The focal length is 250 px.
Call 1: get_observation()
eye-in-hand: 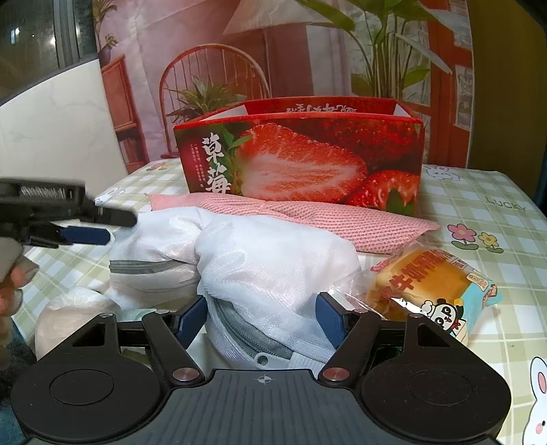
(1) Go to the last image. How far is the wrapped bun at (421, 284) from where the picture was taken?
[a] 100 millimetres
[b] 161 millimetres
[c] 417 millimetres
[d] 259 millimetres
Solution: b
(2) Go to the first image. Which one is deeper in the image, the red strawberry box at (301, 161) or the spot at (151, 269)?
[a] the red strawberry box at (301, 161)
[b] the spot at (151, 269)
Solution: a
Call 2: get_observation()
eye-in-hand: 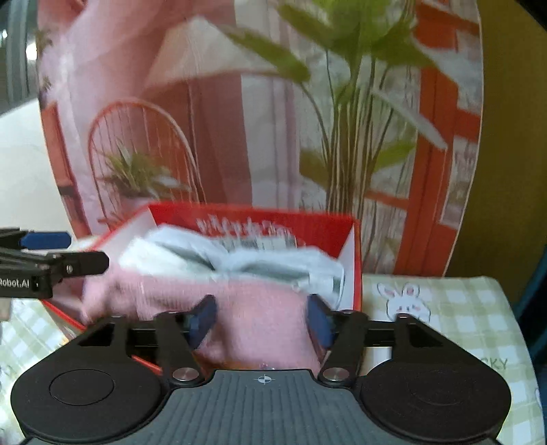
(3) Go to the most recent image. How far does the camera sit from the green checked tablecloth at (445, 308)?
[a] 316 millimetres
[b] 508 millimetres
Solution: a
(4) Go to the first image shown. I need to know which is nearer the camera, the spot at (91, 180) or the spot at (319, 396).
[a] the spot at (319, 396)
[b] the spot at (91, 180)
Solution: a
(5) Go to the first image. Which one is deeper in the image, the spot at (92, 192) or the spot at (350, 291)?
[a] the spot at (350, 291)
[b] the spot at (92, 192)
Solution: b
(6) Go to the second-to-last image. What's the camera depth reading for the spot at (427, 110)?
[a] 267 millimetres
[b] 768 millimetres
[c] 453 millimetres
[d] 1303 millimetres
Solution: c
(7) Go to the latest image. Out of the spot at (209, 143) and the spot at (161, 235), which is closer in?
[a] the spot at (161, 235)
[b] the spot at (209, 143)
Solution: a
